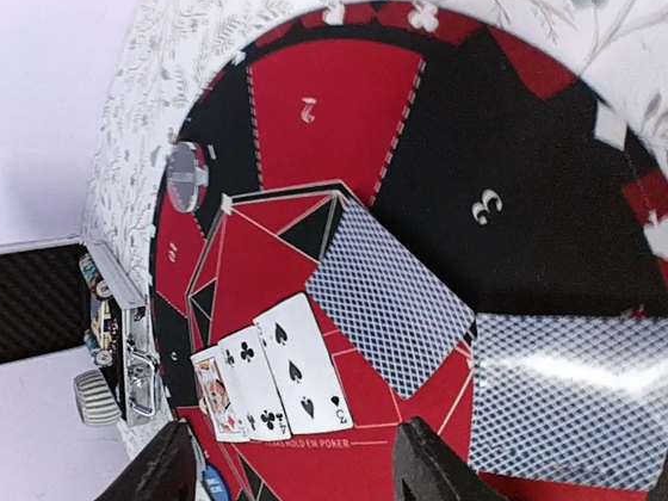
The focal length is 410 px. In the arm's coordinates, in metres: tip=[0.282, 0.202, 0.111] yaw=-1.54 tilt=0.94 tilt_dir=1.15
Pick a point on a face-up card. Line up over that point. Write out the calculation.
Face-up card: at (301, 364)
Spot straight below the gripper: (474, 340)
Gap right in the image: about -0.107 m
Gap up in the image: about -0.039 m
Image right, in the arm's axes = (cos(yaw), sin(yaw)) = (cos(-1.54), sin(-1.54)) = (0.031, -1.000)
Image up, in the arm's axes = (-sin(yaw), cos(yaw)) = (1.000, 0.031)
Move = gap right * image right + gap up * image up = -0.107 * (0.031, -1.000) + (-0.039) * (1.000, 0.031) = (-0.042, 0.106) m
Goal = tip + move = (0.282, 0.202) + (-0.042, 0.106) = (0.240, 0.308) m
Distance to move = sqrt((-0.042)^2 + 0.106^2) = 0.114 m
Lined up to begin with (within 0.02 m)? 0.114 >= 0.02, so no
